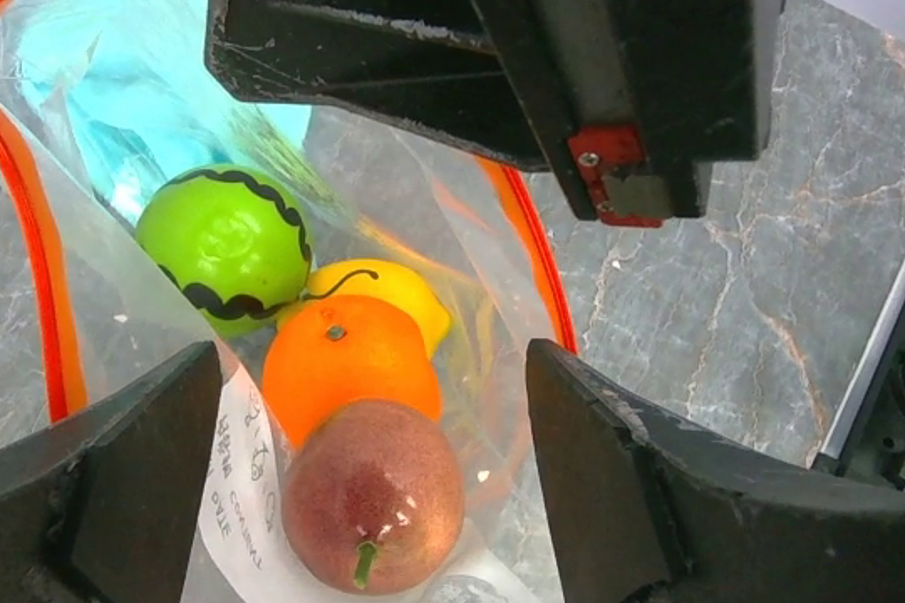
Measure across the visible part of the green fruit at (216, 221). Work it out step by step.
Actual span ~ 7.5 cm
Edge pixels: (177, 178), (288, 301)
Span in the image = sqrt((288 - 177)**2 + (301 - 178)**2) = 166 px
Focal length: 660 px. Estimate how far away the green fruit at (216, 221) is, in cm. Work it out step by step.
Distance = focal length * actual span / span in the image = 660 * 7.5 / 166 = 29.8 cm
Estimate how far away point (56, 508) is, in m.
0.073
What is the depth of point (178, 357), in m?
0.131
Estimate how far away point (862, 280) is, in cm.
41.6
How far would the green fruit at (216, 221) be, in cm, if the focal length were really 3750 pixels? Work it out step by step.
Distance = focal length * actual span / span in the image = 3750 * 7.5 / 166 = 169.4 cm
